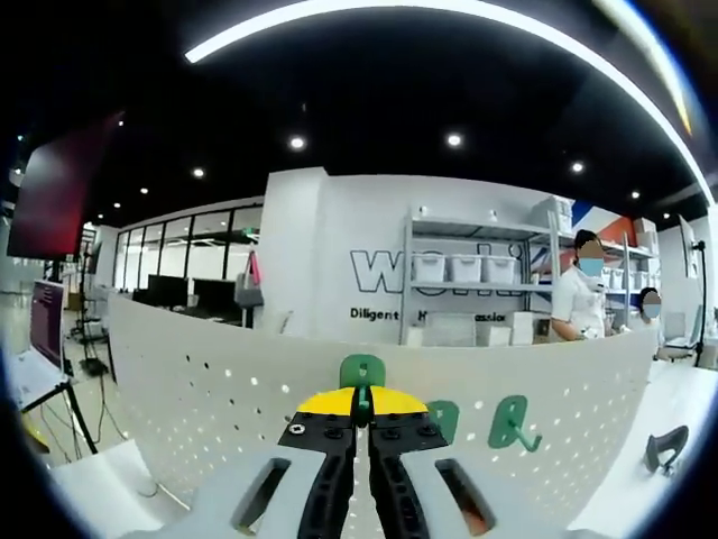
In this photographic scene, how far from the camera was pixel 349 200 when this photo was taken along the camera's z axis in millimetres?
2705

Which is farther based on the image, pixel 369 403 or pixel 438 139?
pixel 438 139

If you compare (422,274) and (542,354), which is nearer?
(542,354)

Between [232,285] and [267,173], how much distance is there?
1731 millimetres

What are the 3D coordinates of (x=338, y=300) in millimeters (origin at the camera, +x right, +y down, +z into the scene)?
(-267, 247, 2607)

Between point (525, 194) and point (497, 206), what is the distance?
0.512 meters

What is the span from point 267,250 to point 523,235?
280.0 centimetres

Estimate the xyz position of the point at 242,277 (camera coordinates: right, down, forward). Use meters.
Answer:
(-1.324, -0.001, 2.399)

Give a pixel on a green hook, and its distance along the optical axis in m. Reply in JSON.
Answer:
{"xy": [362, 371], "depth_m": 0.126}

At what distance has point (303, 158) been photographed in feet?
9.398

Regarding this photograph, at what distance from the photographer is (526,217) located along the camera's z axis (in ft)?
7.774

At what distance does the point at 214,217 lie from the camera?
355.5cm

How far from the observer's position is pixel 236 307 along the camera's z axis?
9.506 feet

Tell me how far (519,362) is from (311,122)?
294.9cm

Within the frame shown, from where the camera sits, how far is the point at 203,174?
2551 millimetres

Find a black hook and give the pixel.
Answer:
[668,447]

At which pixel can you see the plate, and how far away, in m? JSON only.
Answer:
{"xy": [202, 416], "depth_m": 0.155}

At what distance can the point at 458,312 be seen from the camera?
7.755 ft

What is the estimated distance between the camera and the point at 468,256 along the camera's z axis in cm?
190.9

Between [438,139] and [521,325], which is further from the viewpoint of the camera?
[438,139]
